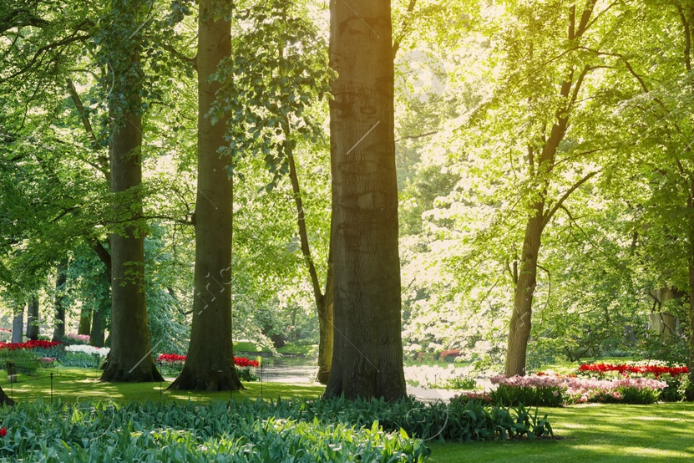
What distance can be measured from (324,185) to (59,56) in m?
8.35

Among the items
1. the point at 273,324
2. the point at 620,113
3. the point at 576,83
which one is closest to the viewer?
the point at 620,113

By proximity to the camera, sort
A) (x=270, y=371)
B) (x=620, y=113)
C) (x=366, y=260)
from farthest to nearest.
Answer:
(x=270, y=371)
(x=620, y=113)
(x=366, y=260)

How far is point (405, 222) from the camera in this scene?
3975 cm

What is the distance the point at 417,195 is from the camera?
44.5 metres

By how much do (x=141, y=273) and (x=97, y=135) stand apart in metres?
2.90

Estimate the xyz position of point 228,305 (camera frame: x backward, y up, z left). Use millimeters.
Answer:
(-16356, -1361, 2190)

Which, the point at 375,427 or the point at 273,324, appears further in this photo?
the point at 273,324

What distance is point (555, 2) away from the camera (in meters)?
14.6

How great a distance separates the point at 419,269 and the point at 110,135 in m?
14.5

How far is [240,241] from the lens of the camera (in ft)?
66.7

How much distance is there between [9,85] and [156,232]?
870 cm

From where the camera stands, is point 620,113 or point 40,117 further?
point 40,117

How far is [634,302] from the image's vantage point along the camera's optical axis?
2519 centimetres

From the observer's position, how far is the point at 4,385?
57.3 feet

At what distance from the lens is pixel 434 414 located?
32.8ft

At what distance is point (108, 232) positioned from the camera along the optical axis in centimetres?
1685

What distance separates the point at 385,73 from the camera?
10.6m

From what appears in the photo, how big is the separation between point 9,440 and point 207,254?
882cm

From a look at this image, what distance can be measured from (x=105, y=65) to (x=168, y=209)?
9.52 m

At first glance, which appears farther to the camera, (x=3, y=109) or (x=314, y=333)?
(x=314, y=333)

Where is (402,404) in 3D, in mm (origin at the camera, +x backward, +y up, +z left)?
(-10026, -1922, -598)

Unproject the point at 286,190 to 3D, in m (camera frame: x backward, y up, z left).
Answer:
(-20.13, 0.91, 1.37)
